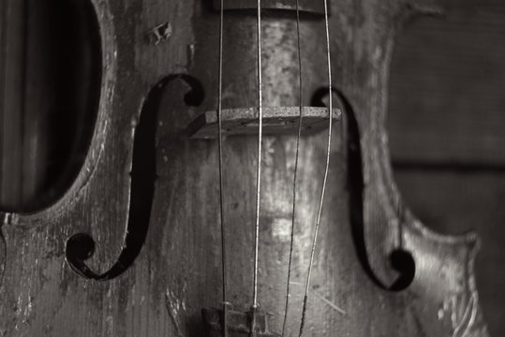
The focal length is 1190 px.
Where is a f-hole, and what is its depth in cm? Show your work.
Location: (139, 185)
Opposite edges: (94, 279), (184, 75)
Apparent size = sqrt((184 - 94)^2 + (279 - 75)^2) = 223 px
Physical size: about 6.9 cm
Distance = focal length * physical size / apparent size = 1190 * 6.9 / 223 = 36.8 cm
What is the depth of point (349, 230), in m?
0.379
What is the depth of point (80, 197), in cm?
35.9
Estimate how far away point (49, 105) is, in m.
0.434
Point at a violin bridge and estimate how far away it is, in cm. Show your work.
Location: (269, 122)
Opposite edges: (188, 125), (340, 114)
Apparent size = sqrt((340 - 188)^2 + (125 - 114)^2) = 152 px
Physical size: about 4.6 cm
Distance = focal length * physical size / apparent size = 1190 * 4.6 / 152 = 36.0 cm
